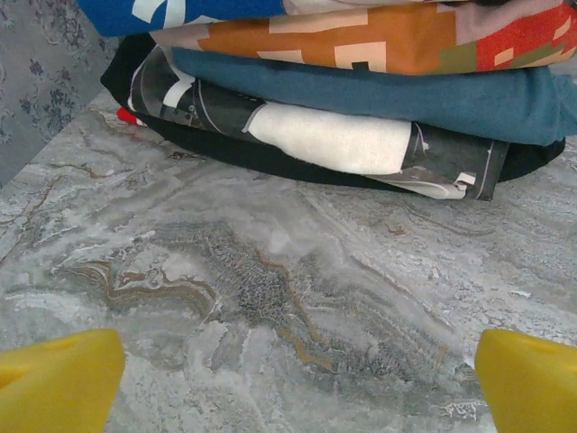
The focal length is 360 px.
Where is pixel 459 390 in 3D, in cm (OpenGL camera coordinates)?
(6.9, -7.1, -14.5)

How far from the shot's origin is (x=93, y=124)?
263mm

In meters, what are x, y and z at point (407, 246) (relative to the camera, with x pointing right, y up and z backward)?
(0.062, -0.016, -0.190)

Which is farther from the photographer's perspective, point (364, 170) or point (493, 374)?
point (364, 170)

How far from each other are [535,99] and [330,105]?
0.312 ft

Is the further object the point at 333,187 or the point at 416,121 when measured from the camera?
the point at 333,187

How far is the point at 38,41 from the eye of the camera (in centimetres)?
29.2

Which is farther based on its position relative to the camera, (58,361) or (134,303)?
(134,303)

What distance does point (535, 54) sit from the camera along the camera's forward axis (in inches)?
5.53

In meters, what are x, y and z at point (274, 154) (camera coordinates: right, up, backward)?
(-0.011, 0.036, -0.206)

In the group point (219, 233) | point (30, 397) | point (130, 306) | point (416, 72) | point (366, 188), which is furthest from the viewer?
point (366, 188)

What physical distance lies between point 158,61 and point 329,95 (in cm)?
9.8

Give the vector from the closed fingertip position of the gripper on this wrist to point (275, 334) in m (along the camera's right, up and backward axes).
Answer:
(-0.009, -0.018, -0.067)

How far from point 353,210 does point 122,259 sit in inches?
5.13

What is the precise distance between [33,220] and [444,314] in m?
0.230

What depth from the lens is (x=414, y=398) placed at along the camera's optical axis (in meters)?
0.143

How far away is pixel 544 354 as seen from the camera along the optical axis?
7.4 centimetres

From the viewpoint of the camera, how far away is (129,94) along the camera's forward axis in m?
0.202

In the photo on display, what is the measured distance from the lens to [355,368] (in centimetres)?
15.1

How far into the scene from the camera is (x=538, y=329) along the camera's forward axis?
161 mm

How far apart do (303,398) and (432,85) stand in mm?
148

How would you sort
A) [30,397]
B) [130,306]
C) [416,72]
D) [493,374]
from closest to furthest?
[30,397] → [493,374] → [416,72] → [130,306]

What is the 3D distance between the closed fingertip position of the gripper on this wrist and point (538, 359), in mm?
54

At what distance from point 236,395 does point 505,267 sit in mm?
146

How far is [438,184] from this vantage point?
18.5 cm

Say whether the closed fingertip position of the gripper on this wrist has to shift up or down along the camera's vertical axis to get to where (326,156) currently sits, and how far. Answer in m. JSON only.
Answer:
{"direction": "up", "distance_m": 0.067}

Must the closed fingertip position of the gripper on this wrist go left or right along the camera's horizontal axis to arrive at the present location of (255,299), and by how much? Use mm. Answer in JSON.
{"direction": "left", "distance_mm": 19}
